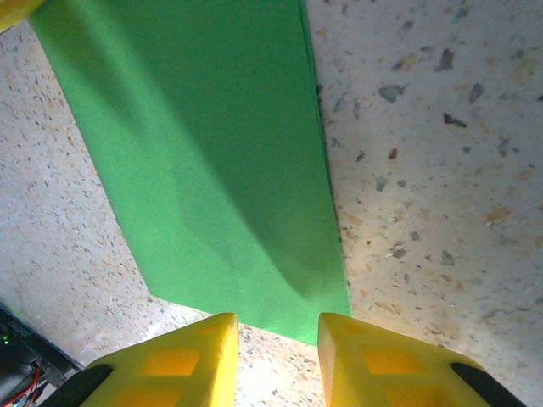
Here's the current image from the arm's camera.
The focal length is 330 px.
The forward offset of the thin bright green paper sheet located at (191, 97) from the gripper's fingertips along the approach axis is 1 in.
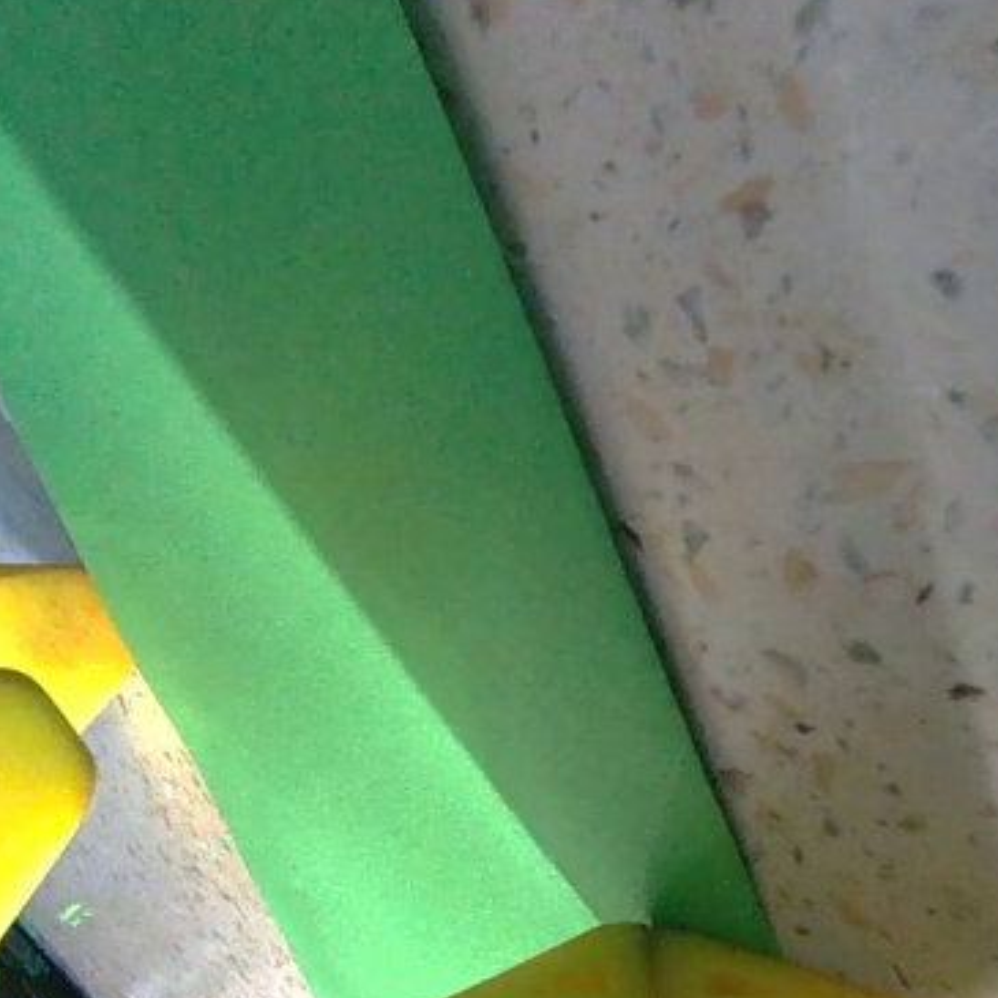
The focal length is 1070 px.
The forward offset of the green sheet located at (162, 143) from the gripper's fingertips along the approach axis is 1 in.
